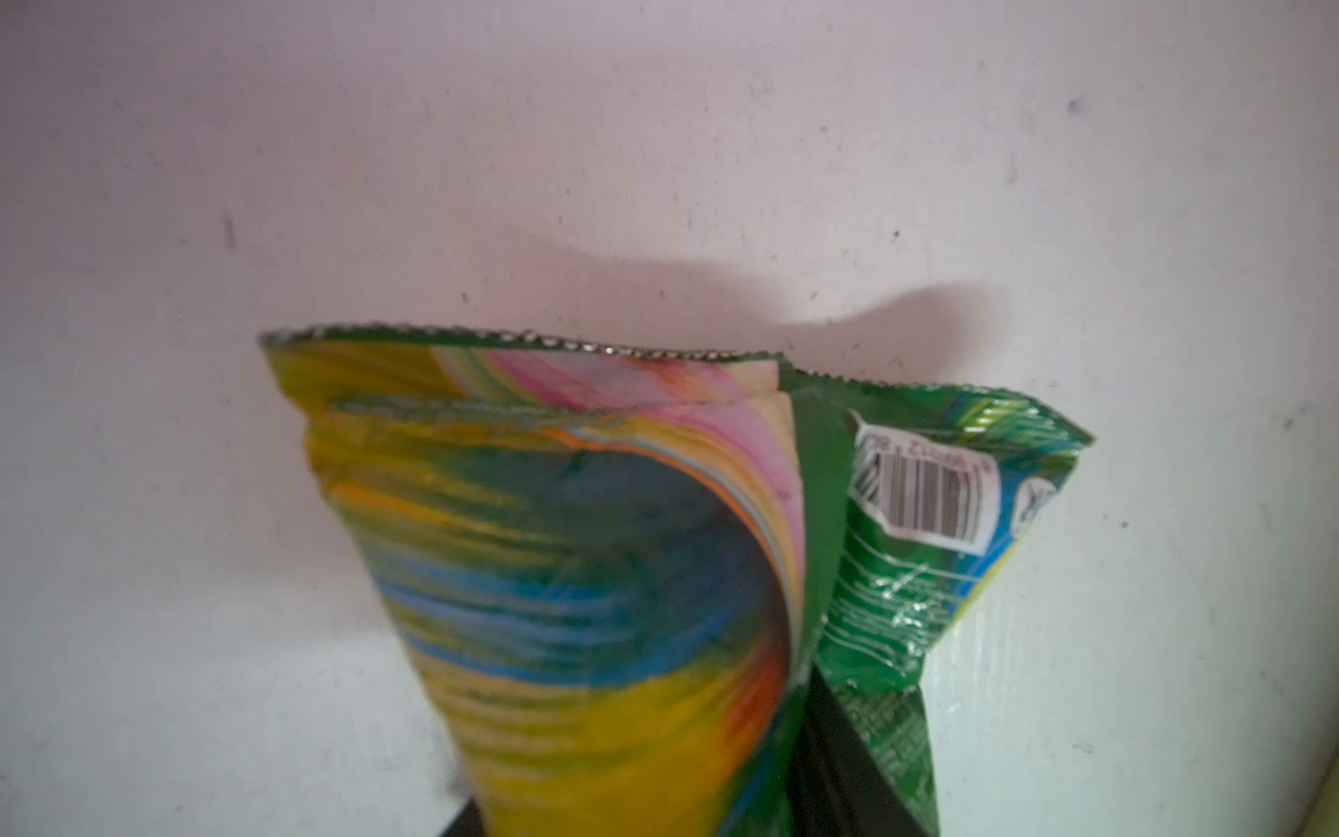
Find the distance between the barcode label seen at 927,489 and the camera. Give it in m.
0.080
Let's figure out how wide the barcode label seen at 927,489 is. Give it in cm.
1.6
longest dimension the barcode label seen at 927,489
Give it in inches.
1.0
